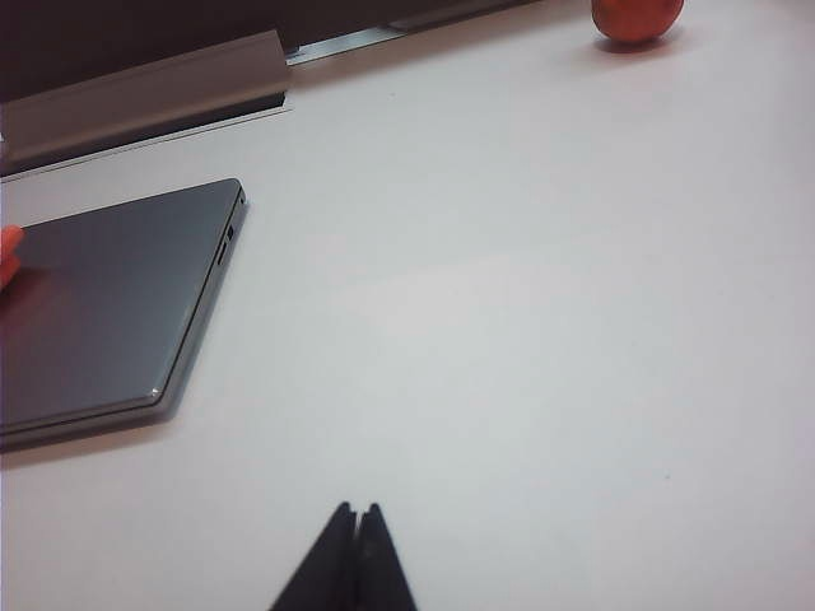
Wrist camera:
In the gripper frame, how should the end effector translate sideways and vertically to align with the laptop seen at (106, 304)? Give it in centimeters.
18.6 centimeters left / 10.7 centimeters down.

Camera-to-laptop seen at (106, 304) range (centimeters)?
35.9 centimeters.

